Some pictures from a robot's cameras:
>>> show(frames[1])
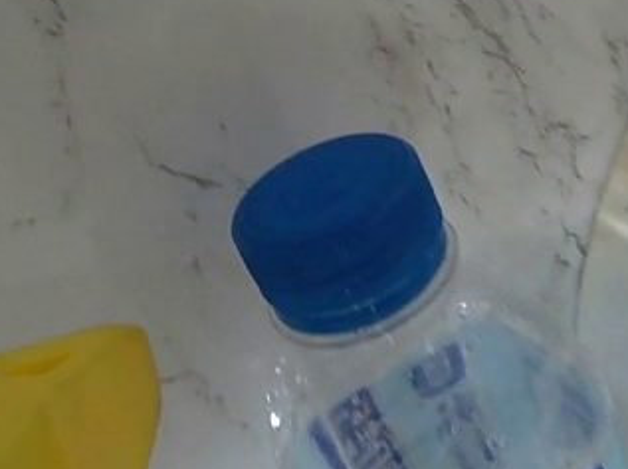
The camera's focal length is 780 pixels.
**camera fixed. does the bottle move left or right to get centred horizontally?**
left

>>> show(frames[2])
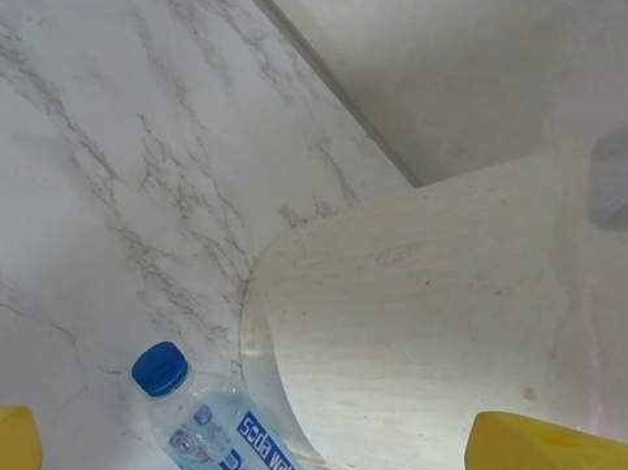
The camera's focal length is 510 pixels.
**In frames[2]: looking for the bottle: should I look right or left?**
left

